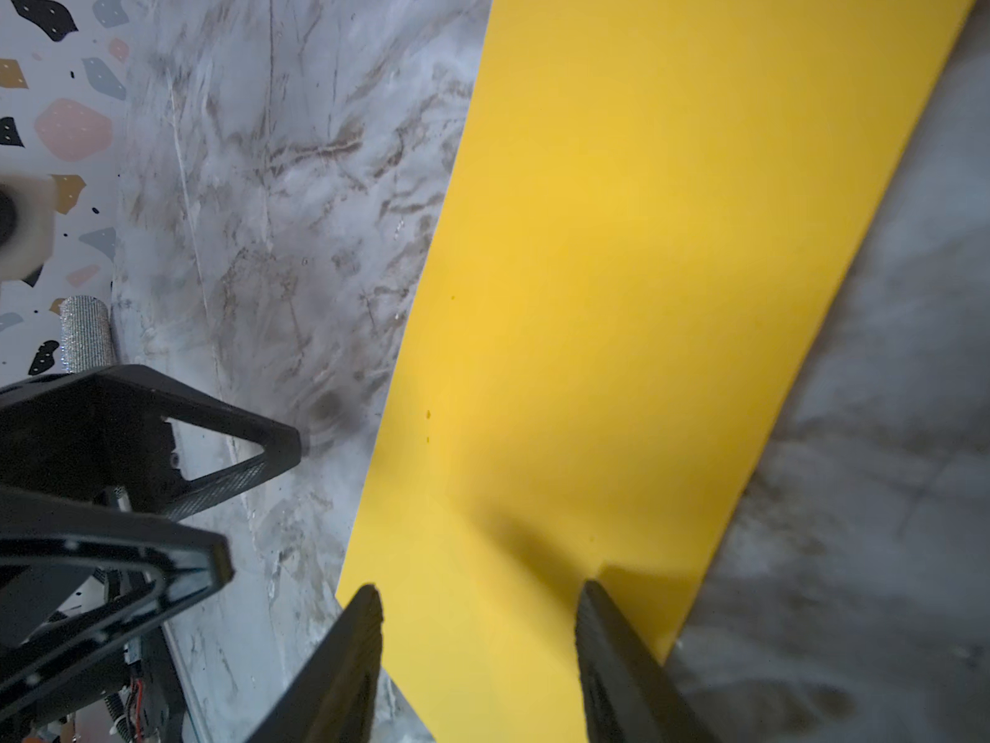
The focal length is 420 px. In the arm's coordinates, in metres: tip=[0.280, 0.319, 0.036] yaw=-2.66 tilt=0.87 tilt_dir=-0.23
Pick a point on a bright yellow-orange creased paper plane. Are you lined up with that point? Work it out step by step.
Bright yellow-orange creased paper plane: at (685, 135)
Where the gripper would land if lowered straight down: (521, 579)
Gap right in the image ≈ 0.043 m
Gap up in the image ≈ 0.093 m
Image right, in the arm's axes = (cos(yaw), sin(yaw)) = (cos(-2.66), sin(-2.66)) = (-0.886, -0.463)
Image up, in the arm's axes = (-sin(yaw), cos(yaw)) = (0.463, -0.886)
Move = gap right × image right + gap up × image up = 0.043 × (-0.886, -0.463) + 0.093 × (0.463, -0.886) = (0.005, -0.102) m
New position = tip + move = (0.280, 0.319) + (0.005, -0.102) = (0.285, 0.217) m
Length of the move = √(0.005² + (-0.102)²) = 0.102 m
Lined up (within 0.02 m)? 0.102 ≥ 0.02, so no
